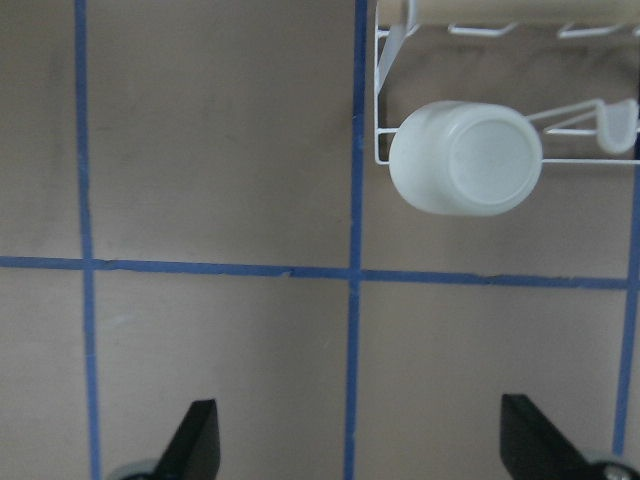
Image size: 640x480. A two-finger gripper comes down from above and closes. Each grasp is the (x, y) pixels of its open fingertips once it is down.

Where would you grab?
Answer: [[447, 88], [469, 233]]

